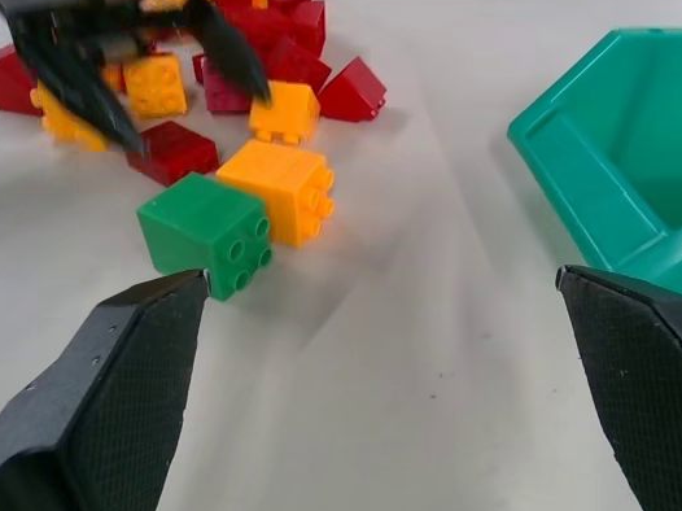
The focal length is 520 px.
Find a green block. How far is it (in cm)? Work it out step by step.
Location: (204, 223)
Opposite edges: (142, 205), (268, 263)
Size in pixels = √((268 - 142)² + (263 - 205)²) = 139 px
Actual size ≈ 5.4 cm
Depth = focal length · actual size / size in pixels = 520 · 5.4 / 139 = 20.2 cm
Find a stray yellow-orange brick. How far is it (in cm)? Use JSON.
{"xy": [293, 180], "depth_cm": 21.3}
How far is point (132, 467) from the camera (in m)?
0.067
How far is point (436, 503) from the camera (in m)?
0.144
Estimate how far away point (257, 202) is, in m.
0.198
